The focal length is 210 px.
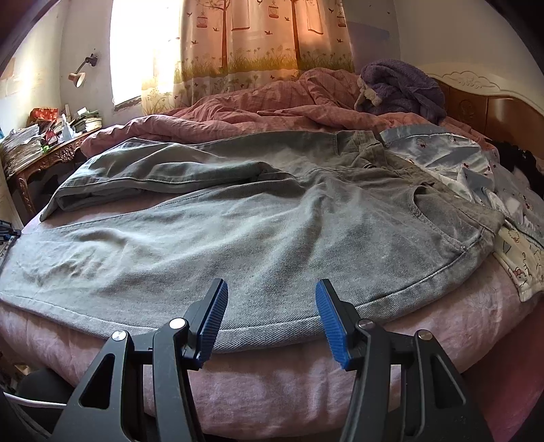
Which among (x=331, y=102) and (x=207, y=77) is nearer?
(x=331, y=102)

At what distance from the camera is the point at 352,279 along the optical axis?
15.4 cm

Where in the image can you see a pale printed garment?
[476, 170]

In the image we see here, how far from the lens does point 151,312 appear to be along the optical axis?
142 mm

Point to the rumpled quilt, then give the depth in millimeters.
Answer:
(245, 112), 585 millimeters

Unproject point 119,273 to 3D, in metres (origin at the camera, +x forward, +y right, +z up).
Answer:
(0.178, -0.165, -0.047)

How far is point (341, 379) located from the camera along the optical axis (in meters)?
0.106

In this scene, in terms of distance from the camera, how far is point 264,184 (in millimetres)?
299

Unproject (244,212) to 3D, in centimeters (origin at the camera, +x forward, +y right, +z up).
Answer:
(25.8, -3.4, 2.1)

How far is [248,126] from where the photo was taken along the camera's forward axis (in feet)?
1.637

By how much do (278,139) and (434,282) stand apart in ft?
1.428

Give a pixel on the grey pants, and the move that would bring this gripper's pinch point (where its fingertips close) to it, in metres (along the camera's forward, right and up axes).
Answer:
(258, 224), offset (0.104, -0.016, 0.041)

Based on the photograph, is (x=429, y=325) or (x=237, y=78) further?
(x=237, y=78)

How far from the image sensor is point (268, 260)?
186 mm

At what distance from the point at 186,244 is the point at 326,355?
181 millimetres

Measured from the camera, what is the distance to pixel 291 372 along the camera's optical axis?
0.374ft

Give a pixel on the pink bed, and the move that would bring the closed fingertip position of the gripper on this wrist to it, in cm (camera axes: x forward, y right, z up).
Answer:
[272,384], offset (-2.0, -0.1, -6.5)

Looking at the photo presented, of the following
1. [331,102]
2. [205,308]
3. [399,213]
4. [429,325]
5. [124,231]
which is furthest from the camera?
[331,102]

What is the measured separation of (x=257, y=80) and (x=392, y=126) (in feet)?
3.344

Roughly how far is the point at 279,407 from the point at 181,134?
24.48 inches

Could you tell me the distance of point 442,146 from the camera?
0.363 meters
